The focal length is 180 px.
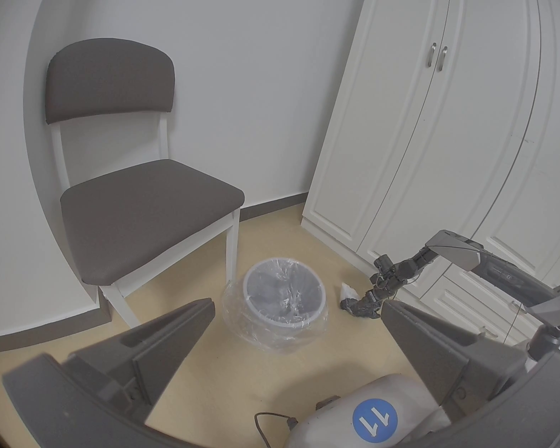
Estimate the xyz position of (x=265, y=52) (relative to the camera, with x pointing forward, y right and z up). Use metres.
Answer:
(0.599, -0.077, 0.728)

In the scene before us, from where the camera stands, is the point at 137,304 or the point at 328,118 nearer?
the point at 137,304

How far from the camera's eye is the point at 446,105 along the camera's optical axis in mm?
429

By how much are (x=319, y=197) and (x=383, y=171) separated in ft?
1.267

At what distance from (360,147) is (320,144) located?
0.530 meters

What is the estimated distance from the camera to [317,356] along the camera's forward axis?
557mm

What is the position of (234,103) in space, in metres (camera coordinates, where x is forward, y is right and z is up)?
(0.673, -0.200, 0.500)

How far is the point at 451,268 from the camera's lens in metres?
0.574

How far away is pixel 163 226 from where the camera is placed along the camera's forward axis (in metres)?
0.308

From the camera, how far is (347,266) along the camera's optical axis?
966 mm

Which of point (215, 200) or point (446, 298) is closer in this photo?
point (215, 200)

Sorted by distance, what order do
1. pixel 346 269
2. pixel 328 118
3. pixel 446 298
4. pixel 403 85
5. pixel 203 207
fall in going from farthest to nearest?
pixel 328 118 → pixel 346 269 → pixel 446 298 → pixel 403 85 → pixel 203 207

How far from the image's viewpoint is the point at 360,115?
0.695 metres

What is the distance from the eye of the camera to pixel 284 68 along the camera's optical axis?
0.700 m

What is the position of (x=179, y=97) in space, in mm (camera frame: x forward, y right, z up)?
(523, -367, 438)

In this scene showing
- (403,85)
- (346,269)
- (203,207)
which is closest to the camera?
(203,207)

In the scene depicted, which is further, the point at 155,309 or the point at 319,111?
the point at 319,111

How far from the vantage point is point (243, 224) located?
1.098 meters

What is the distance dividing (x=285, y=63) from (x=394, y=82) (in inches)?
19.76

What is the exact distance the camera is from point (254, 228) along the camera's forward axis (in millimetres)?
1081

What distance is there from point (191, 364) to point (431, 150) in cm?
110.4

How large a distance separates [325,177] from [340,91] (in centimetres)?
44.6

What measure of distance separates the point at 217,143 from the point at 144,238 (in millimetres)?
594
